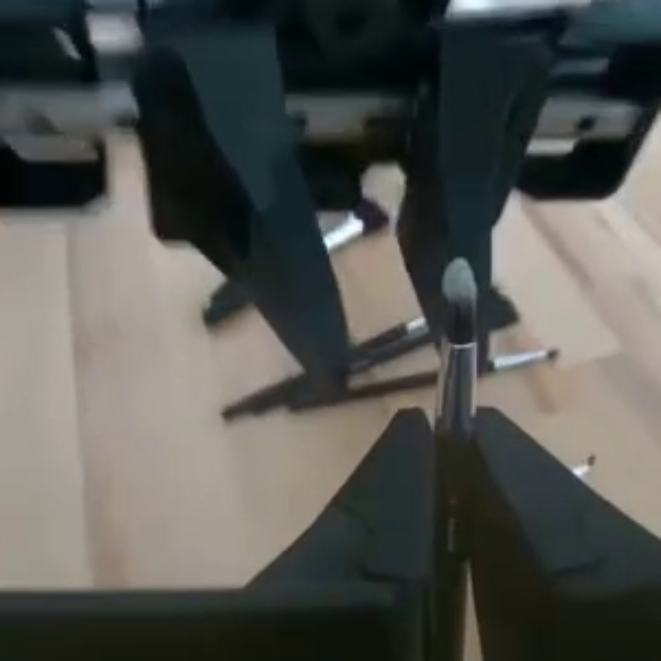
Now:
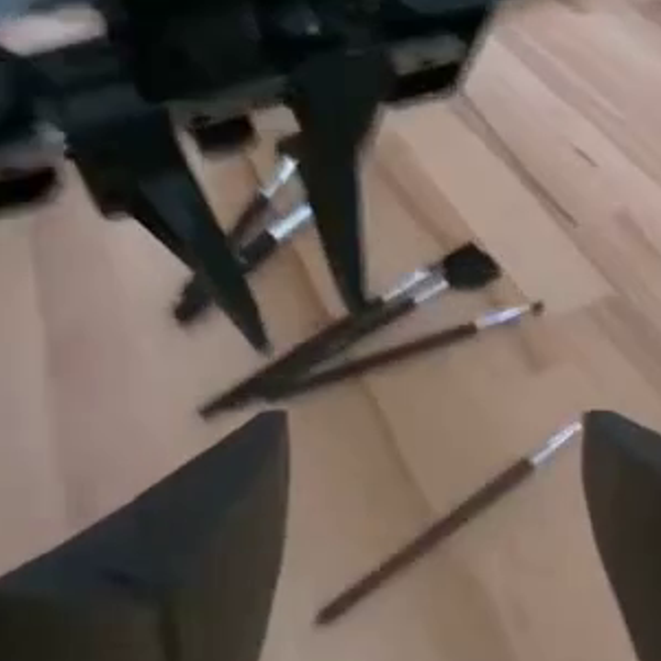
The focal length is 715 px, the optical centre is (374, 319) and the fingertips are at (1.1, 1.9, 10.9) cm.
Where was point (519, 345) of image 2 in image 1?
[534, 387]
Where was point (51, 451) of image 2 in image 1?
[72, 439]
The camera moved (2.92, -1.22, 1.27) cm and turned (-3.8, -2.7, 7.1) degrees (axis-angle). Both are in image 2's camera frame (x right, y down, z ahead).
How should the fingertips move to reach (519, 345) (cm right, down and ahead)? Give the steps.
In image 1: (534, 387)
Lens distortion: small
With the camera's turn undone = (534, 387) rotated by (3.8, 2.7, -7.1) degrees = (573, 317)
Parallax in x = 573 − 519 = 54 px
Pixels from centre = 573 − 374 = 199 px
Depth = (focal length × move right − pixels from centre × move ahead) ÷ parallax = (715 × 2.92 − 199 × 1.27) ÷ 54 = (2087.8 − 252.73) ÷ 54 = 1835.07 ÷ 54 = 34.0 cm
Right of the camera = (x − centre x) × depth ÷ focal length = (519 − 374) × 34.0 ÷ 715 = 6.9 cm
Down from the camera = (y − centre y) × depth ÷ focal length = (345 − 319) × 34.0 ÷ 715 = 1.2 cm
From the fingertips = (right, down, depth) − fingertips = (6.9, 1.2, 34.0) − (1.1, 1.9, 10.9) = (5.8, -0.7, 23.1) cm
Between the fingers? no
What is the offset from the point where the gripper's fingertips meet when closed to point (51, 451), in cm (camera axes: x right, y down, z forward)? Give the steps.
In image 1: (72, 439)
Lens distortion: small
With the camera's turn undone = (72, 439) rotated by (3.8, 2.7, -7.1) degrees = (127, 422)
Parallax in x = 127 − 51 = 76 px
Pixels from centre = 127 − 374 = -247 px
Depth = (focal length × move right − pixels from centre × move ahead) ÷ parallax = (715 × 2.92 − (-247) × 1.27) ÷ 76 = (2087.8 − (-313.69)) ÷ 76 = 2401.49 ÷ 76 = 31.6 cm
Right of the camera = (x − centre x) × depth ÷ focal length = (51 − 374) × 31.6 ÷ 715 = -14.3 cm
Down from the camera = (y − centre y) × depth ÷ focal length = (451 − 319) × 31.6 ÷ 715 = 5.8 cm
From the fingertips = (right, down, depth) − fingertips = (-14.3, 5.8, 31.6) − (1.1, 1.9, 10.9) = (-15.4, 3.9, 20.7) cm
Between the fingers? no
